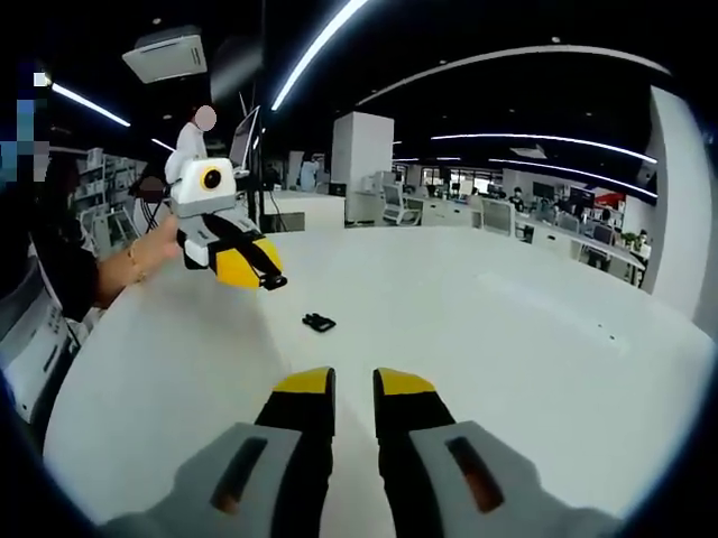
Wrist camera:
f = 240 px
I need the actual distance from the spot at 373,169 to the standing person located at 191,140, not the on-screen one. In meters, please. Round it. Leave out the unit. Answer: 4.0
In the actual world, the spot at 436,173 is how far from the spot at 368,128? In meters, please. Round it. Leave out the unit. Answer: 1.9
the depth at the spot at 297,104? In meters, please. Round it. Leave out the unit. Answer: 4.1
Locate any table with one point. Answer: 505,325
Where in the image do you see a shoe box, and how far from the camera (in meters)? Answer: shoe box not found
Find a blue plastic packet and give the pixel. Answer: no blue plastic packet visible
